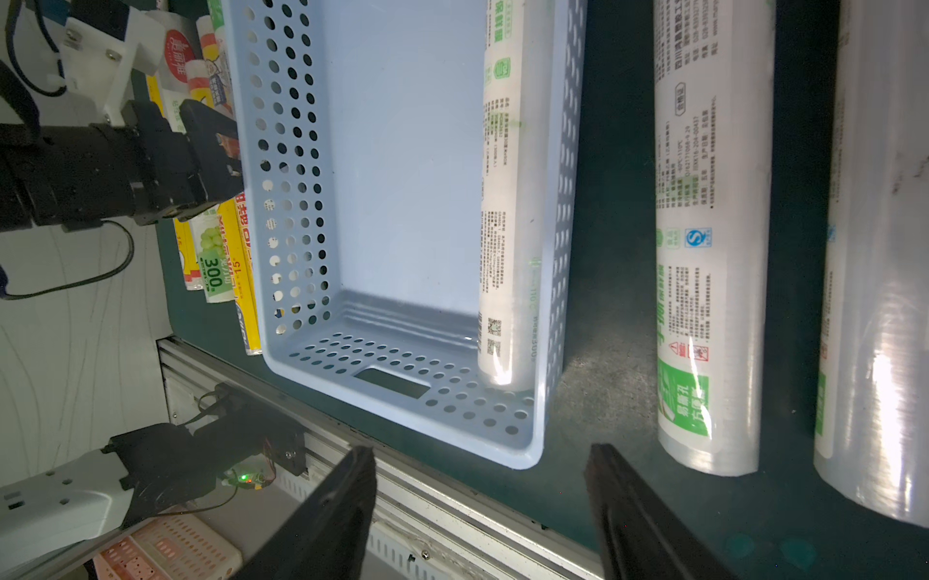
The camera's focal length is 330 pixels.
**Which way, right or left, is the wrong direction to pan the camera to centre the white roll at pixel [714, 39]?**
left

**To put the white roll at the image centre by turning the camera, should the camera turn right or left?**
right

